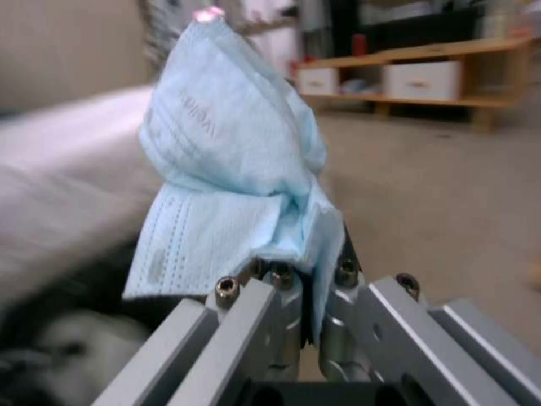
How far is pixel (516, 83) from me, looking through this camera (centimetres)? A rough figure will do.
roughly 161 cm
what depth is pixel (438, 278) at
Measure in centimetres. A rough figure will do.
roughly 90 cm
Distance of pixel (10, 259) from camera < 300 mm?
no
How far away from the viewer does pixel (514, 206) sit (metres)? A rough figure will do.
roughly 1.09 m
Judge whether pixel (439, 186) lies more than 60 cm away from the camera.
yes
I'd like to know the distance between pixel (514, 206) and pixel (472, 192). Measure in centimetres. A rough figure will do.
roughly 15 cm
